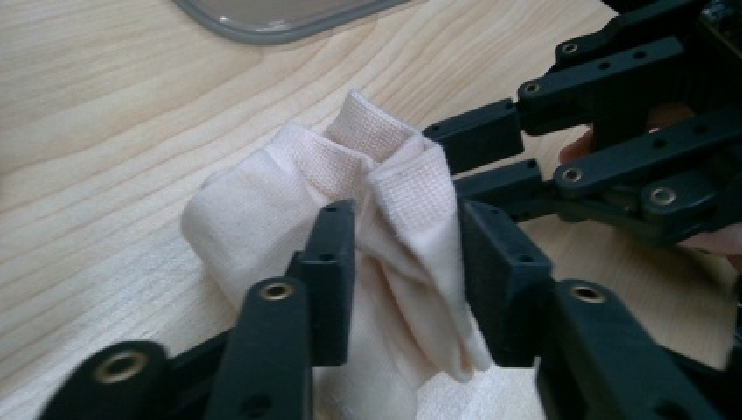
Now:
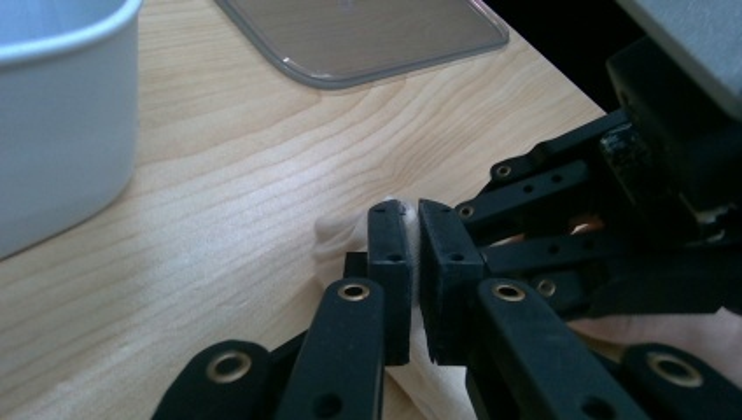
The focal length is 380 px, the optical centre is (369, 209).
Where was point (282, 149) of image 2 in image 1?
[209, 127]
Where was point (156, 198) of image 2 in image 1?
[32, 211]
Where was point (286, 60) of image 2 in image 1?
[218, 18]
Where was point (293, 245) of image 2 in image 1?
hidden
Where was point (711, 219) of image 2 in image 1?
out of view
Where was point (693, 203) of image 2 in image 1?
out of view
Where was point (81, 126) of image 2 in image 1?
out of view
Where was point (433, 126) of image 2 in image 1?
[412, 74]
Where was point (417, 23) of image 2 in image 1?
out of view
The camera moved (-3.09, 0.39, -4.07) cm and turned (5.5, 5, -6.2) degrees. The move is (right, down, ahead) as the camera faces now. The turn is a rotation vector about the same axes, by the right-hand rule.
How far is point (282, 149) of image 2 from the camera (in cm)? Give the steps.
Match in image 1: (209, 127)
Lens distortion: small
Without the rotation = (209, 127) rotated by (-5.5, -5, 6.2) degrees = (180, 143)
Disparity in x = 180 - 282 = -102 px
Pixels from centre = 180 - 369 = -189 px
Depth = (focal length * move right - pixels from centre * move ahead) / disparity = (380 * (-3.09) - (-189) * (-4.07)) / (-102) = (-1174.2 - 769.23) / (-102) = -1943.43 / (-102) = 19.1 cm
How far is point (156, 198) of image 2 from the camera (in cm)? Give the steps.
Match in image 1: (32, 211)
Lens distortion: small
Without the rotation = (32, 211) rotated by (-5.5, -5, 6.2) degrees = (-33, 208)
Disparity in x = -33 - 156 = -189 px
Pixels from centre = -33 - 369 = -402 px
Depth = (focal length * move right - pixels from centre * move ahead) / disparity = (380 * (-3.09) - (-402) * (-4.07)) / (-189) = (-1174.2 - 1636.14) / (-189) = -2810.34 / (-189) = 14.9 cm
